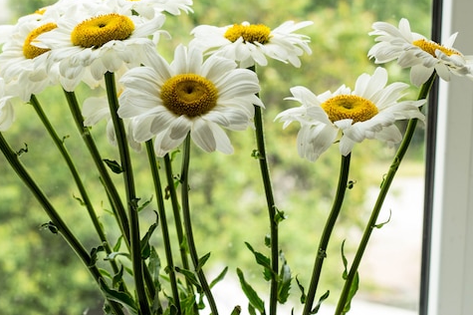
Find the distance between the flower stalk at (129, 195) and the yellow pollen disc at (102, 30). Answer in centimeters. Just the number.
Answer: 9.2
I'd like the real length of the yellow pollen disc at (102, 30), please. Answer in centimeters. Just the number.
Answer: 3.4
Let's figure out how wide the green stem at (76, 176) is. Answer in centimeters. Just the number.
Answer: 0.3
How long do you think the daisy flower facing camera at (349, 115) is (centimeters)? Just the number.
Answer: 7.7
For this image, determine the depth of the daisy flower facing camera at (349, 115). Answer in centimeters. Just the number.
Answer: 54.8
